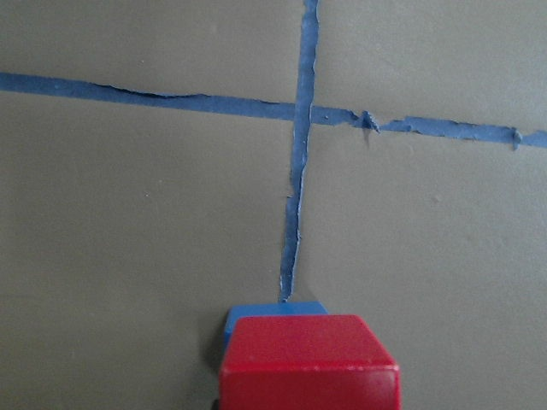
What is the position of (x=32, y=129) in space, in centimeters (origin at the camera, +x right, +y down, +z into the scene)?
(-12.9, -4.2, 21.2)

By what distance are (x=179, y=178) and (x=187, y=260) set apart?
4.5 cm

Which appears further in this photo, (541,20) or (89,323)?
(541,20)

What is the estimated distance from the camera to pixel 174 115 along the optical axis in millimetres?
218

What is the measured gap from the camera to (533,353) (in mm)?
228

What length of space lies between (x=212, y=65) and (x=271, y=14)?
0.145 feet

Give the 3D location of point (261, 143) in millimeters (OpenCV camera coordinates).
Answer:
(-7, -36, 220)

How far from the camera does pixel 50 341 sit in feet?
0.685

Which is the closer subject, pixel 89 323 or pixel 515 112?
pixel 89 323

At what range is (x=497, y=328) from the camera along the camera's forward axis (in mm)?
227

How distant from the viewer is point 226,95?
22.0 centimetres

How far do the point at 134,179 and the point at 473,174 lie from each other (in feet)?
0.626

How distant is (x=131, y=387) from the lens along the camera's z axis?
21.1cm

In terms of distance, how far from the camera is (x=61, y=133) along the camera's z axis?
0.213 m

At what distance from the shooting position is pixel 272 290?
218 mm

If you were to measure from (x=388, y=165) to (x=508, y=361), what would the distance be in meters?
0.132

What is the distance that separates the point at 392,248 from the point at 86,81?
0.192m

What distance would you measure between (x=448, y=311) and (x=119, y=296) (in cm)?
18.2

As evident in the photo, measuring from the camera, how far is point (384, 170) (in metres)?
0.225

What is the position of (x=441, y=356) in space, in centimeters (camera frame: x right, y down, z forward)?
(9.5, 8.4, 22.4)
